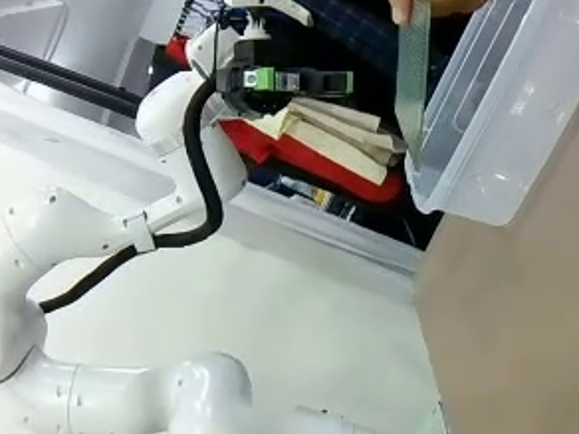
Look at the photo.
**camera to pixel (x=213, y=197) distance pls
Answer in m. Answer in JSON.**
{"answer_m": 0.84}

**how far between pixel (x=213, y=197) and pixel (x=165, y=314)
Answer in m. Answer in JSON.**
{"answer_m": 1.31}

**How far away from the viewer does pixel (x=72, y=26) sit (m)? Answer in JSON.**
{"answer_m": 4.49}

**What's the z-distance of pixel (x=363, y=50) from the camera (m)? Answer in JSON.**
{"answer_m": 1.89}

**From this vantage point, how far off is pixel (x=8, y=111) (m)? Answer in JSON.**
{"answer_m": 2.16}

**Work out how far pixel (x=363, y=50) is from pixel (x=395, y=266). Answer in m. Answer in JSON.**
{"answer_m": 0.72}

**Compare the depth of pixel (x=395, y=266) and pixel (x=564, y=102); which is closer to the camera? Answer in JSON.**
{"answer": "pixel (x=564, y=102)"}

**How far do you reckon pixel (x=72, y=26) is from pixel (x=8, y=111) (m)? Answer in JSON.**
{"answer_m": 2.56}

